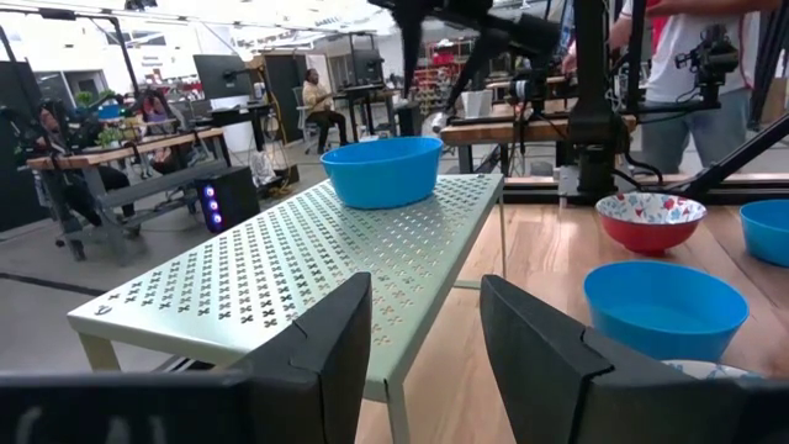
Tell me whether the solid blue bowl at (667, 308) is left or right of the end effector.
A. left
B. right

B.

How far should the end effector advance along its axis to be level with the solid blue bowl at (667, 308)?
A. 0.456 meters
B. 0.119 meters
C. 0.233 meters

C.

